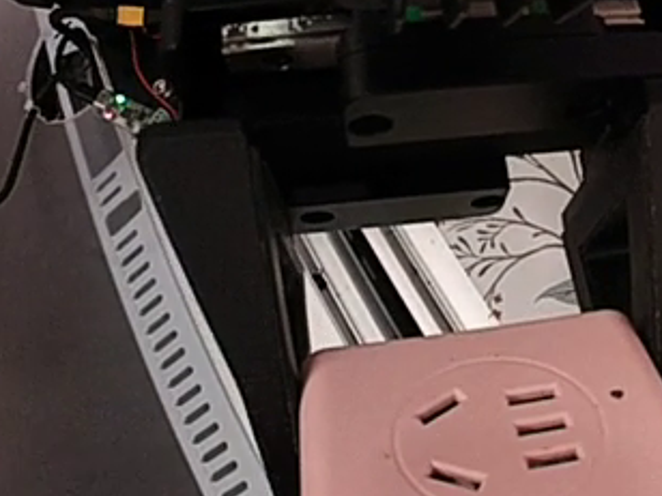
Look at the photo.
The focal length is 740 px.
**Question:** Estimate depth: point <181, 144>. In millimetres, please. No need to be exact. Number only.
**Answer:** 117

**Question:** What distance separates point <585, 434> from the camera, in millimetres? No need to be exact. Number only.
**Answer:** 100

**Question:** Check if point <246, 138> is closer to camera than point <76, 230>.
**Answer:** yes

